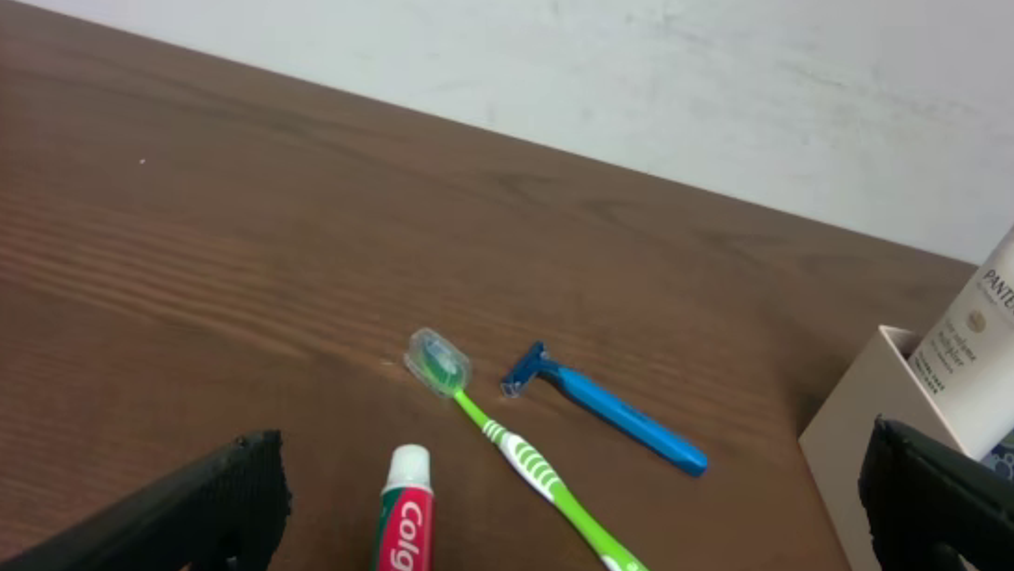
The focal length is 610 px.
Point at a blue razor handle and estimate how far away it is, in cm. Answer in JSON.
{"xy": [642, 428], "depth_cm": 31.8}
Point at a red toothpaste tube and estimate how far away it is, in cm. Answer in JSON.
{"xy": [406, 495], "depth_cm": 24.0}
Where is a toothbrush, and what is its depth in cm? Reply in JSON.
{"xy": [436, 361], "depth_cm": 31.5}
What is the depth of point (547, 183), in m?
0.55
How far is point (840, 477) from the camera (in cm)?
31.7
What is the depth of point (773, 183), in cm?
62.9
